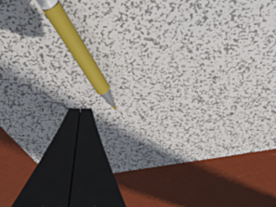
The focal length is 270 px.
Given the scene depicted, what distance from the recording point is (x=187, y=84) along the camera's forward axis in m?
0.209

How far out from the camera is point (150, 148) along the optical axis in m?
0.271

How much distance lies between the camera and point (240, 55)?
190mm

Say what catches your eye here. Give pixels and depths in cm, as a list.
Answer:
- marker (72, 40): 16.2 cm

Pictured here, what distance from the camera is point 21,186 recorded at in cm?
32.7

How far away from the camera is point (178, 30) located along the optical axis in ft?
0.566
